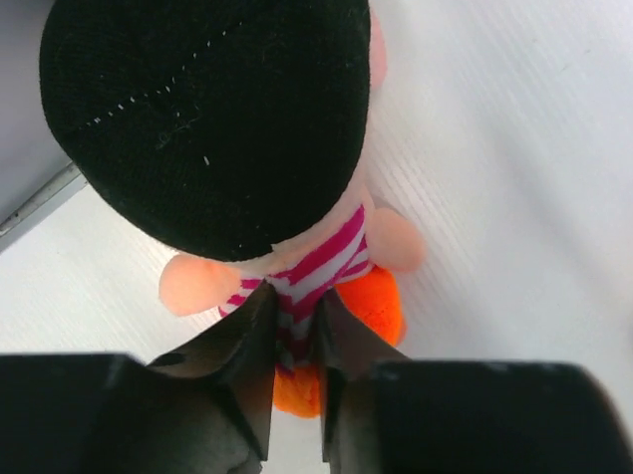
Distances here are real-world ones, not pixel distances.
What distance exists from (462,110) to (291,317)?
12.1cm

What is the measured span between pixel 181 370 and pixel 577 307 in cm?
19.3

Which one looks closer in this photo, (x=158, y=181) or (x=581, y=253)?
(x=158, y=181)

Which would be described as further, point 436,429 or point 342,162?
point 342,162

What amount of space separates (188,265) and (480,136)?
139 mm

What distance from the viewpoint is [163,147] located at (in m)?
0.100

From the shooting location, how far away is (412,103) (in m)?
0.177

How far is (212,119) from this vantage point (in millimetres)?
97

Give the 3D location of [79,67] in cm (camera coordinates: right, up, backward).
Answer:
(-5.9, 4.2, -9.6)

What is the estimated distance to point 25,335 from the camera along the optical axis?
20.7 centimetres

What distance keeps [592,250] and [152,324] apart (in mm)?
220

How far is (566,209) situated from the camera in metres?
0.181

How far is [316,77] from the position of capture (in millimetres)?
94

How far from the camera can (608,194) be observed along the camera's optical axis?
179mm

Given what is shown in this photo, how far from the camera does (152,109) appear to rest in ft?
0.321

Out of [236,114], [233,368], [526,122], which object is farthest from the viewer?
[526,122]

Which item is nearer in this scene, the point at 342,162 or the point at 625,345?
the point at 342,162

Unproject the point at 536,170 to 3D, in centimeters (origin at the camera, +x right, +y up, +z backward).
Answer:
(10.1, 3.0, -17.9)

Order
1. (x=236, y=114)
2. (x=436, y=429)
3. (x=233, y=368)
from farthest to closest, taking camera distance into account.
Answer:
(x=236, y=114), (x=233, y=368), (x=436, y=429)

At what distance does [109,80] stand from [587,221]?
199 millimetres

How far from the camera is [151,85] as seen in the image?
0.316ft

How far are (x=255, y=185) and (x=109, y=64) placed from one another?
0.046 meters

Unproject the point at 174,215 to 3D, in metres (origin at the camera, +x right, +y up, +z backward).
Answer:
(-0.037, 0.006, -0.103)
